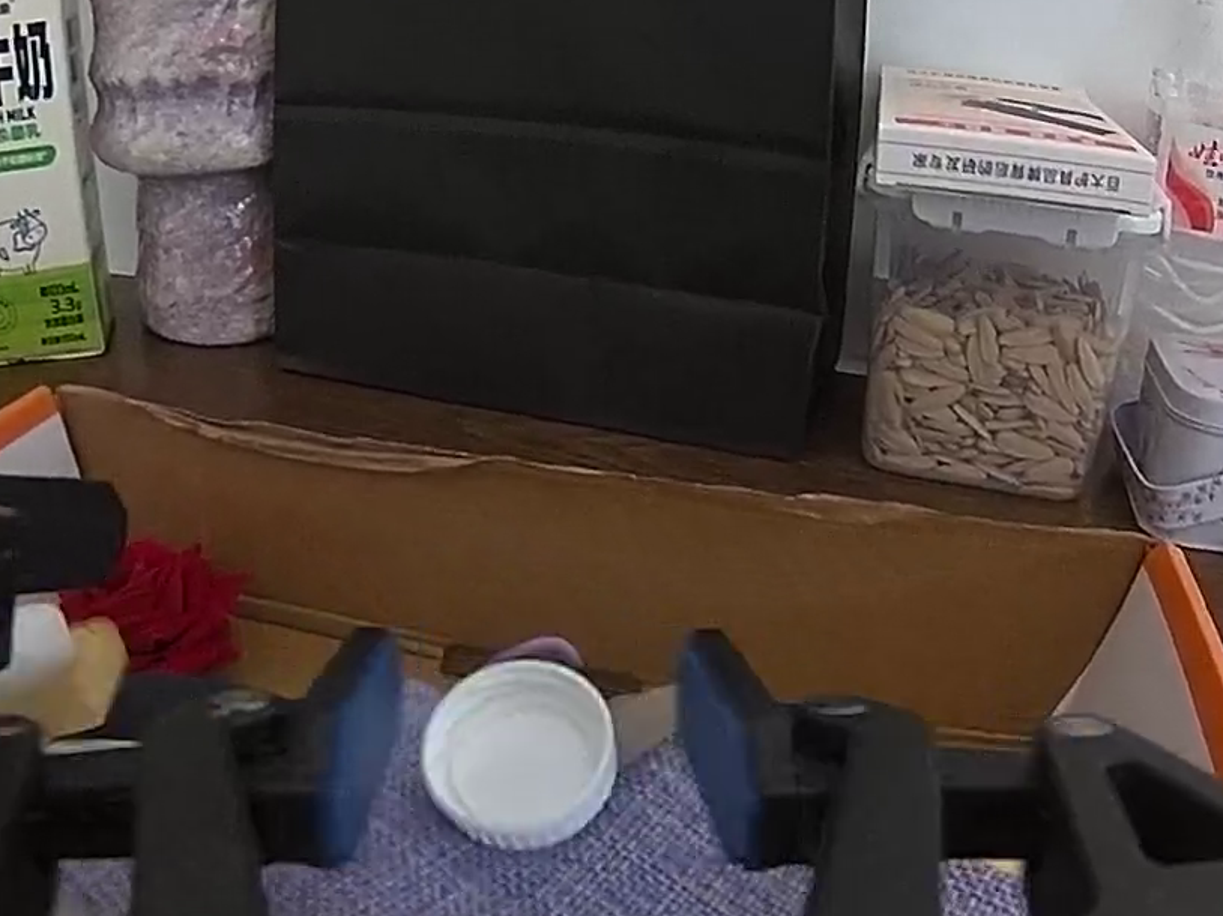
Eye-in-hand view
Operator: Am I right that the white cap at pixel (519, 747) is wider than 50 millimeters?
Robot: no
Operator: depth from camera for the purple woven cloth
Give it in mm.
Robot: 151 millimeters
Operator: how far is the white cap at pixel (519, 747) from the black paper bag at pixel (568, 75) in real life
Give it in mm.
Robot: 328 millimeters
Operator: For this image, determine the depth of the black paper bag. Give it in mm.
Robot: 436 millimeters
